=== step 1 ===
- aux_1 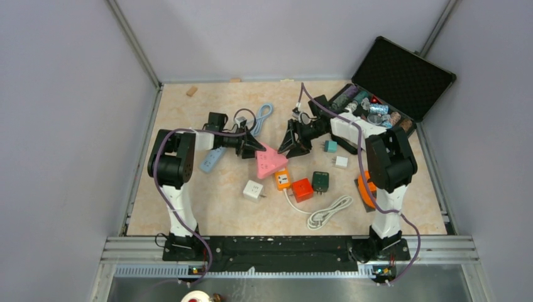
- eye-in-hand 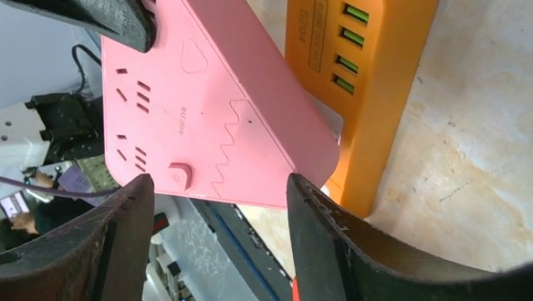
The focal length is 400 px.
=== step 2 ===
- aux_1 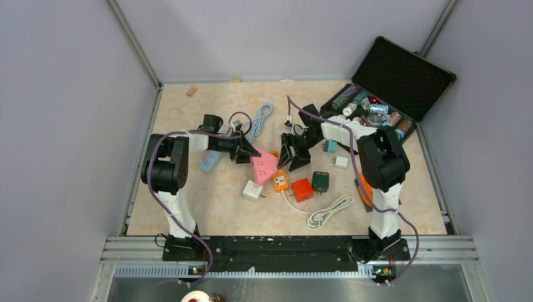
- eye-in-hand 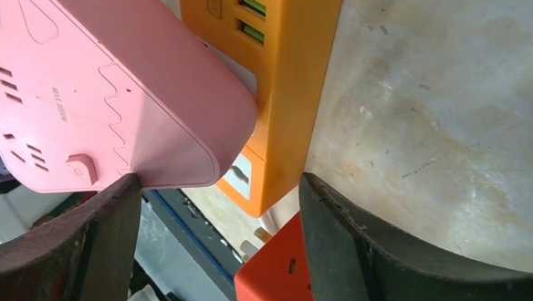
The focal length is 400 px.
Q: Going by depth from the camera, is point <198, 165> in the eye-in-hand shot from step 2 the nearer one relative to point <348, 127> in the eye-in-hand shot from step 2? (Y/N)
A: Y
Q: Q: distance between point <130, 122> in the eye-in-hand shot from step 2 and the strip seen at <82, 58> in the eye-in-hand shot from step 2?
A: 0.024 m
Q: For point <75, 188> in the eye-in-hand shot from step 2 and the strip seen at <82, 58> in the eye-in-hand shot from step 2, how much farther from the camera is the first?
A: 0.057 m
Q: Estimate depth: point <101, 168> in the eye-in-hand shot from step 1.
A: 0.886 m
